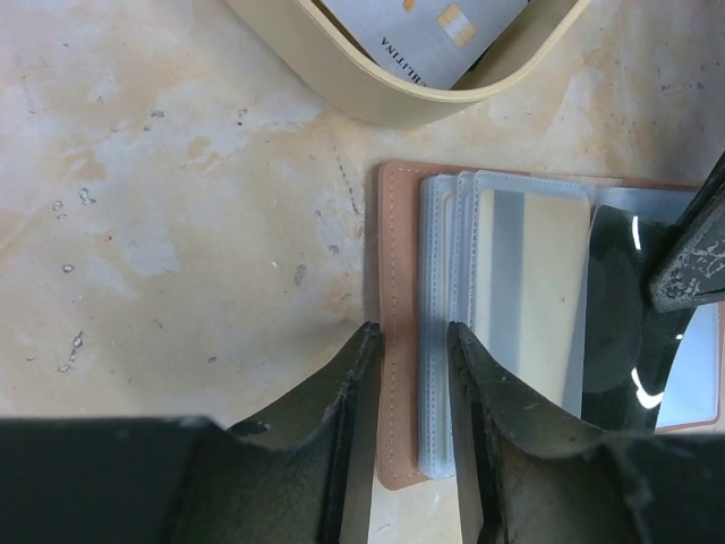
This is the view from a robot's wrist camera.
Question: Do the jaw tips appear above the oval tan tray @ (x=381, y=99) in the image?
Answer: No.

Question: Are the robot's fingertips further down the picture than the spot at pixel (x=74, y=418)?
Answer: No.

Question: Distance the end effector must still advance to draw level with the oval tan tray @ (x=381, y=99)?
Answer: 1.3 in.

